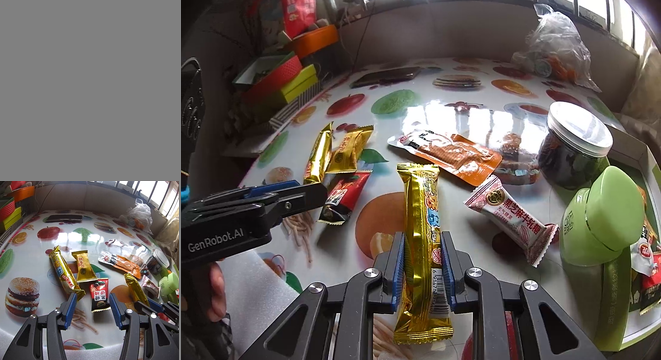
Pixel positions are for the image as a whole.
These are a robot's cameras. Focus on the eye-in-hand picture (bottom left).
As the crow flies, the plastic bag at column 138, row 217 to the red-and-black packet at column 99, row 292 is 0.506 metres.
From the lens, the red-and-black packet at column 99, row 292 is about 0.142 metres away.
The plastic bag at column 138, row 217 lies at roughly 0.369 metres from the camera.
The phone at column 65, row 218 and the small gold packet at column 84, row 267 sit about 0.282 metres from each other.
